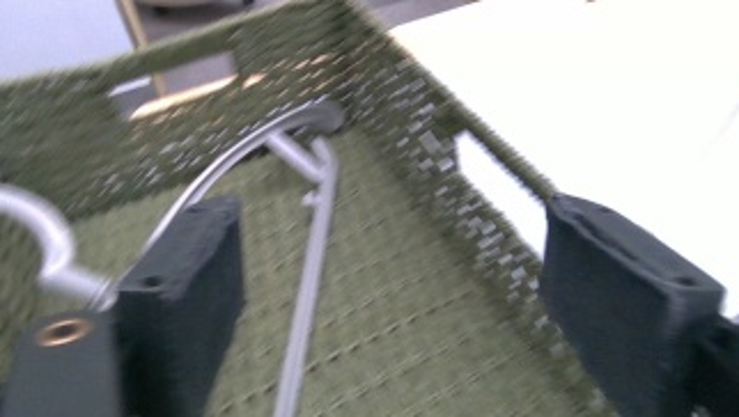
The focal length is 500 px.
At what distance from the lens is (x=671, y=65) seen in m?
0.470

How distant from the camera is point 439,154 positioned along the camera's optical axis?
0.945 feet

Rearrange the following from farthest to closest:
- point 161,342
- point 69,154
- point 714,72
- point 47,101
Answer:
point 714,72
point 69,154
point 47,101
point 161,342

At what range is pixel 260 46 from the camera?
0.334 m

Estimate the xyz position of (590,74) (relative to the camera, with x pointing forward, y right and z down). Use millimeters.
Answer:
(464, 202, -123)

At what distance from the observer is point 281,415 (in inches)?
10.03

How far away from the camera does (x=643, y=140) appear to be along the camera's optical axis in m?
0.402

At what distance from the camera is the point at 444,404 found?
26.1cm

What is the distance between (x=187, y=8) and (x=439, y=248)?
182.0 cm

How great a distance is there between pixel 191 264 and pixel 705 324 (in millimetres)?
74

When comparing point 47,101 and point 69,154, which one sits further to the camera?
point 69,154

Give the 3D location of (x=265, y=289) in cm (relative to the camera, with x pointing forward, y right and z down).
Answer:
(30.7, -6.5, 5.0)

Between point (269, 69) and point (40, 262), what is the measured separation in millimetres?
203

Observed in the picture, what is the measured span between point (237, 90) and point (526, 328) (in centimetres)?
24.3

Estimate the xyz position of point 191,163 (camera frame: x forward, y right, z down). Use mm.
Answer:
(362, -132, -33)

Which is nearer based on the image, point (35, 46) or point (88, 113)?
point (88, 113)

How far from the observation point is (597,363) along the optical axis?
3.45 inches

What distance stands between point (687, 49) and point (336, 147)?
1.188ft

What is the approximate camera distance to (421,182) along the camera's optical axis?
1.062ft

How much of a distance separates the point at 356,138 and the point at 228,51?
0.116m

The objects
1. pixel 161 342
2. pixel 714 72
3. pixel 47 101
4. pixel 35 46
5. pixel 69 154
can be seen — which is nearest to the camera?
pixel 161 342

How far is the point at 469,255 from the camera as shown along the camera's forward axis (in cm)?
30.3
